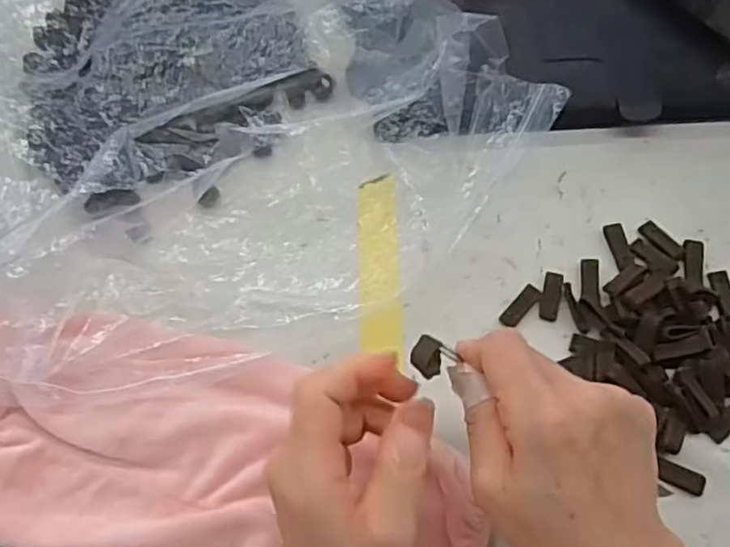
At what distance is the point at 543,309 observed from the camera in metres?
0.37

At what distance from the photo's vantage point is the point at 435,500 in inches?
12.21

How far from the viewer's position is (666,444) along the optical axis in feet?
1.08

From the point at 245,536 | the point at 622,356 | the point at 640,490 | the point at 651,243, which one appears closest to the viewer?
the point at 640,490

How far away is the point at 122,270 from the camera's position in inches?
13.86

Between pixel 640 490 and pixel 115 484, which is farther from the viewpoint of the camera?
pixel 115 484

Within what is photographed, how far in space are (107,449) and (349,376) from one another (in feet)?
0.49

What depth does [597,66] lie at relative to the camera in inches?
16.71

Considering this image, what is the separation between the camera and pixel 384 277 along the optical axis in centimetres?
38.3

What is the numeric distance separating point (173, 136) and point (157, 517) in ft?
0.62

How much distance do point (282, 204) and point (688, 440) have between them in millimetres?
267

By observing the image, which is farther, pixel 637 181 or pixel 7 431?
pixel 637 181

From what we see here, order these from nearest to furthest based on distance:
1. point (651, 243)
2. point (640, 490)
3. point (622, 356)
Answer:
point (640, 490) → point (622, 356) → point (651, 243)

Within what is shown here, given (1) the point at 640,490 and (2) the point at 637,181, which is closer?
(1) the point at 640,490

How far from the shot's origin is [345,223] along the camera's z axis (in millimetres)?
402

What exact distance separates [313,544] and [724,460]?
0.22m

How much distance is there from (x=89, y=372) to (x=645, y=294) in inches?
11.97

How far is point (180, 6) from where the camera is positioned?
41.3 centimetres

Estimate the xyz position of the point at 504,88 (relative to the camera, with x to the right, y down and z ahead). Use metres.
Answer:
(0.082, -0.109, 0.381)

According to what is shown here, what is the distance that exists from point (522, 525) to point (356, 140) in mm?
264

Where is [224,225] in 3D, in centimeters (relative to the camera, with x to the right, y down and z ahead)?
(-8.8, -3.0, 40.5)

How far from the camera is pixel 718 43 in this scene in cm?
42.6

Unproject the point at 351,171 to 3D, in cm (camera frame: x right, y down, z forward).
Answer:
(-0.9, -6.6, 41.6)
